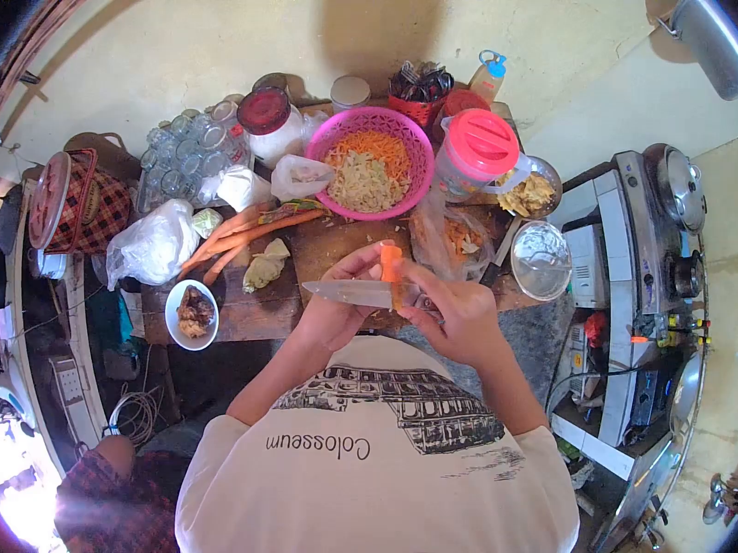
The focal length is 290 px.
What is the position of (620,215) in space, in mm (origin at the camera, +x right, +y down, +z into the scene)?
(1045, -257, 817)

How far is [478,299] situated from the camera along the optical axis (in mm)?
275

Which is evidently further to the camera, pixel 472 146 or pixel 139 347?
pixel 139 347

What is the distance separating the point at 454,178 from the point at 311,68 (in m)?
0.42

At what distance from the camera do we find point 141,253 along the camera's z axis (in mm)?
438

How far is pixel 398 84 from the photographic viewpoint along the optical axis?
19.96 inches

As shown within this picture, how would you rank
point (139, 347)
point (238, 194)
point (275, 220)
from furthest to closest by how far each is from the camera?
point (139, 347) → point (275, 220) → point (238, 194)

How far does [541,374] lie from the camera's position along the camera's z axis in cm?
132.5

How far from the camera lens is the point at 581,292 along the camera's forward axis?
1248 mm

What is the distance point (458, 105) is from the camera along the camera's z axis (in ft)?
1.63

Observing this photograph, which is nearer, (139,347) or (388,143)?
(388,143)

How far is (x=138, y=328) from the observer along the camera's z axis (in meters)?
1.00

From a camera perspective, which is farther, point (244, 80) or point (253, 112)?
point (244, 80)

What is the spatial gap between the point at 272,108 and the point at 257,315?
1.420ft

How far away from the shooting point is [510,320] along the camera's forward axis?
129.7 centimetres

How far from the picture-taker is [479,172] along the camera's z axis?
0.44 m

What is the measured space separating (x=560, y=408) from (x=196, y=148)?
208.8 centimetres

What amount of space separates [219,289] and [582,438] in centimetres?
176.2

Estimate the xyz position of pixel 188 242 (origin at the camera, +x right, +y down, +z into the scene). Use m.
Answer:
(-0.402, -0.075, 0.538)

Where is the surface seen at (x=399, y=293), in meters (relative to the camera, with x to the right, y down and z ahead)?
(0.031, 0.017, 0.283)

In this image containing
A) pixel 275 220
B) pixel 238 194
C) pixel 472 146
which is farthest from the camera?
pixel 275 220

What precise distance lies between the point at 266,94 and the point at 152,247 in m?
0.37

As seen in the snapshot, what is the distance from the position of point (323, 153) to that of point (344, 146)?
5.2 cm
